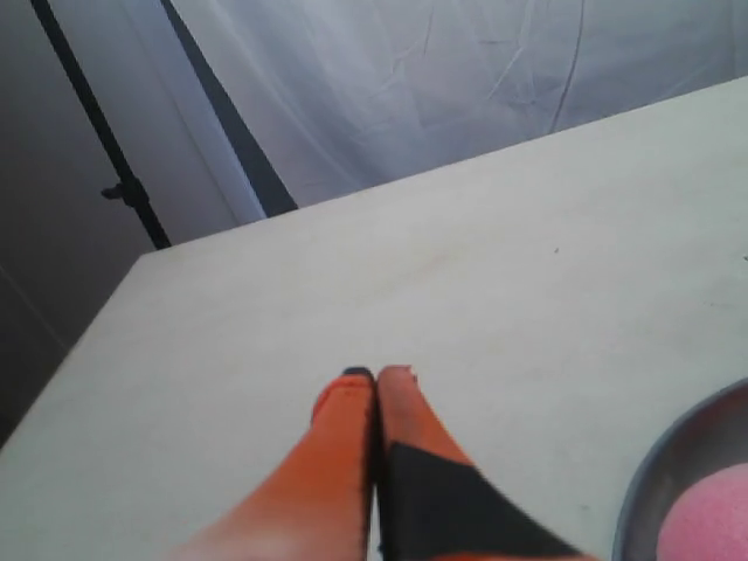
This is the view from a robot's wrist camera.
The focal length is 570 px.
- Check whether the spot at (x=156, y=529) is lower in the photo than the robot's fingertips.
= yes
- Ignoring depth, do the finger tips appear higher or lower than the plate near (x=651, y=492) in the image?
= higher
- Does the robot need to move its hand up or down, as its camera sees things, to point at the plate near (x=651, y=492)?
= down
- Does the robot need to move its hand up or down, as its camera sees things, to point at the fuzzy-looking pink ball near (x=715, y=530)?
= down
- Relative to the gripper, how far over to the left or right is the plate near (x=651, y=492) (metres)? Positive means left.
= -0.124
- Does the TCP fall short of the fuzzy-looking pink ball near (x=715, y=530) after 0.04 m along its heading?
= yes
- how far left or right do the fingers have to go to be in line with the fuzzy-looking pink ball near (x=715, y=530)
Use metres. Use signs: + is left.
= -0.127
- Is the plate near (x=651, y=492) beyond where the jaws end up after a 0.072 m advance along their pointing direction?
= yes
